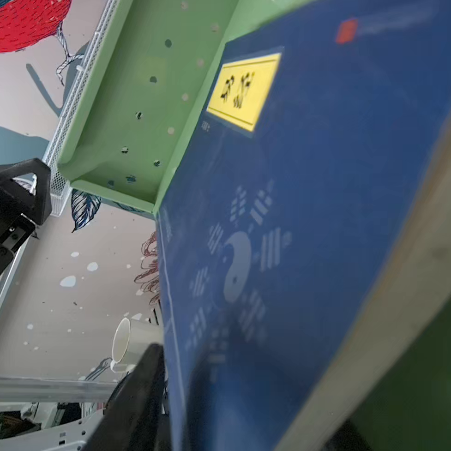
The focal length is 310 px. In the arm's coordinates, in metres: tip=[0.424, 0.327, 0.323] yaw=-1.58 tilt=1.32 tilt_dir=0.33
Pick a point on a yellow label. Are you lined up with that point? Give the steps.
Yellow label: pixel (245, 80)
Spot straight below the gripper: (220, 357)
Offset right in the image ~ 0.013 m
Offset up in the image ~ 0.127 m
Image right, in the arm's axes = (cos(yaw), sin(yaw)) = (cos(-1.58), sin(-1.58)) = (-0.009, -1.000)
Image up, in the arm's axes = (-sin(yaw), cos(yaw)) = (1.000, -0.009)
Move = offset right * image right + offset up * image up = 0.013 * (-0.009, -1.000) + 0.127 * (1.000, -0.009) = (0.127, -0.014) m
Goal = tip + move = (0.424, 0.327) + (0.127, -0.014) = (0.551, 0.313) m
Length of the move = sqrt(0.127**2 + (-0.014)**2) = 0.128 m
Lined up (within 0.02 m)? 0.128 >= 0.02, so no
